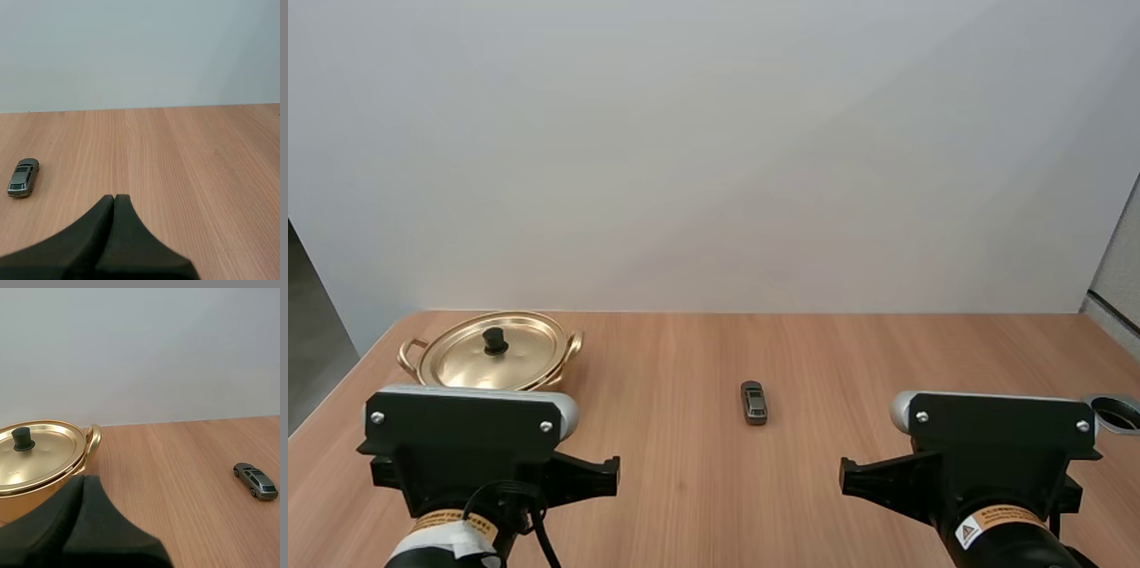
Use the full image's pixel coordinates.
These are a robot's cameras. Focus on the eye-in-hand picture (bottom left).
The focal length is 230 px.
What gripper opening do I need for the knob near (23, 439), in centimetres? Number only.
2.0
camera to the knob near (23, 439) distance pls
Use centimetres. Number only.
28.8
Estimate the physical length of the knob near (23, 439) from the picture. Use centimetres. Number only.
3.2
